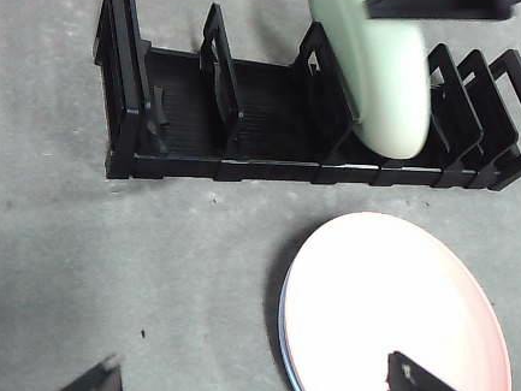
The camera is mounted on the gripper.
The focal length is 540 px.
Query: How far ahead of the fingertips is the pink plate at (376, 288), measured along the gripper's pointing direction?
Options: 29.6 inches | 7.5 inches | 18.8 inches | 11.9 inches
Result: 11.9 inches
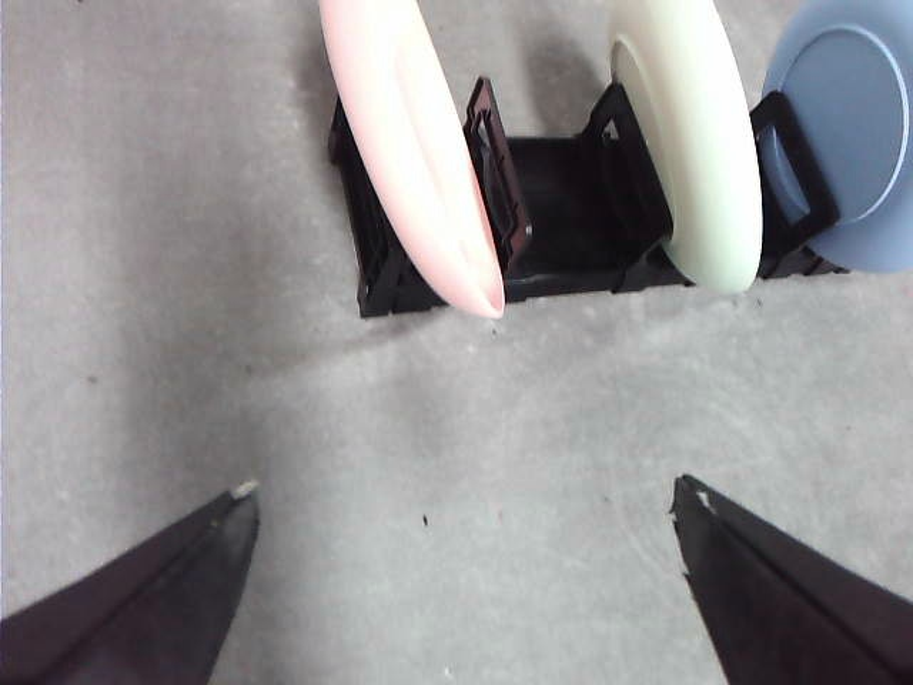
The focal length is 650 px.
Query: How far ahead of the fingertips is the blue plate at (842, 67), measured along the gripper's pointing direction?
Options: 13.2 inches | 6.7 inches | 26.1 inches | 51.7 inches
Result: 13.2 inches
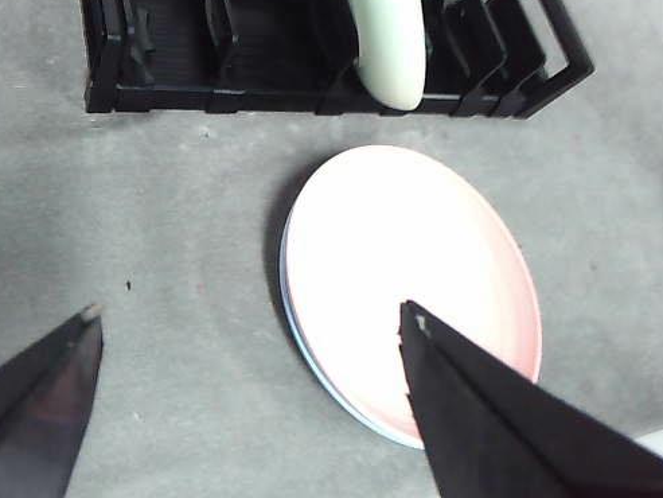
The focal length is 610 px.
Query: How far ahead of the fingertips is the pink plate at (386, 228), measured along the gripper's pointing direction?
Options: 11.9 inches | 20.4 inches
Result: 11.9 inches
